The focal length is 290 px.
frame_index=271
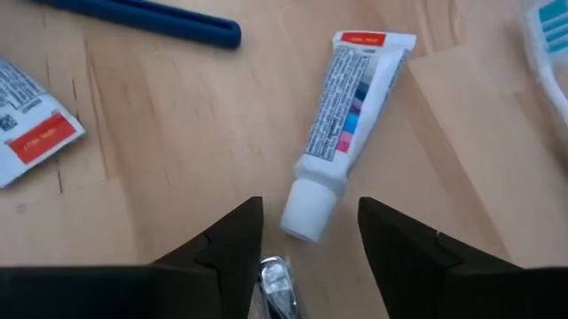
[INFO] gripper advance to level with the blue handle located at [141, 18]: 3.9 centimetres.
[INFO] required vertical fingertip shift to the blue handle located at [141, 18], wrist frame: 7.2 centimetres up.
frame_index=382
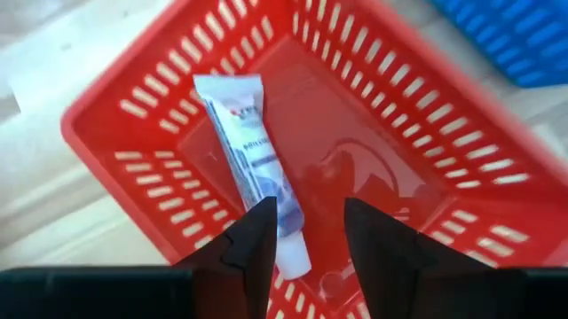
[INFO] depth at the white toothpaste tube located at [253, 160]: 12.9 centimetres.
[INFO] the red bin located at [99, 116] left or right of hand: Left.
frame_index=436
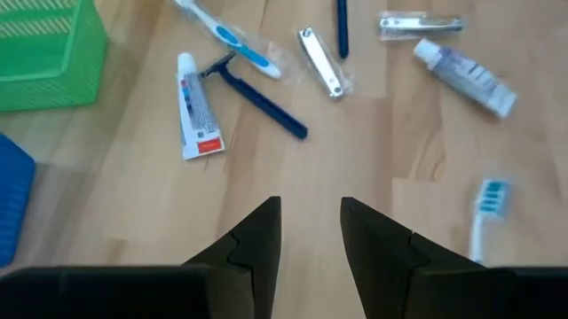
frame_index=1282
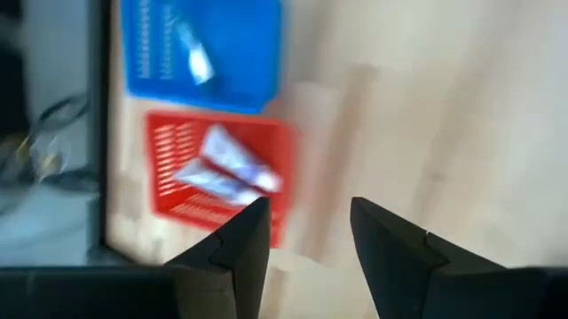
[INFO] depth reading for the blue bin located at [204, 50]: 29.6 centimetres.
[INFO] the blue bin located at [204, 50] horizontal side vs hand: Left.
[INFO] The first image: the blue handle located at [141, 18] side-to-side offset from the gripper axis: 7.2 centimetres to the left.
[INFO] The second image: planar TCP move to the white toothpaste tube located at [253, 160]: 2.5 centimetres to the left, 1.2 centimetres up.
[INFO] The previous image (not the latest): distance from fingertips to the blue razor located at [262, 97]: 17.7 centimetres.
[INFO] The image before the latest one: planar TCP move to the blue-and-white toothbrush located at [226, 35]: 7.2 centimetres to the left, 7.7 centimetres up.
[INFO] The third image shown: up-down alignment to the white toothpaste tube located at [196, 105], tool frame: 1.6 centimetres up.
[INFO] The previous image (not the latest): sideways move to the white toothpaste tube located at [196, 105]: 9.0 centimetres to the left.
